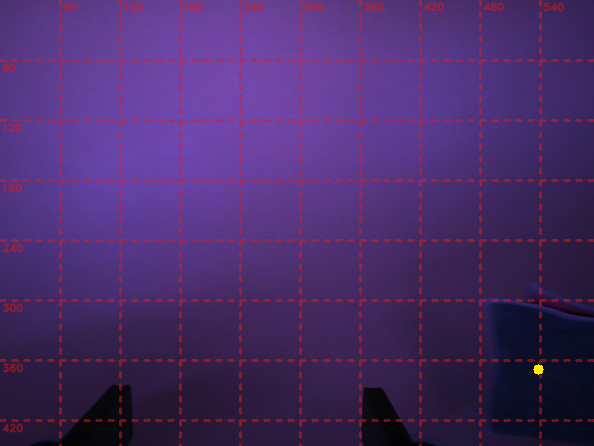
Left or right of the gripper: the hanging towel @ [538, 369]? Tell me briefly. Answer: The hanging towel @ [538, 369]? right.
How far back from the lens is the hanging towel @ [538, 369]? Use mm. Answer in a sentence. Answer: It's roughly 341 millimetres from the lens.
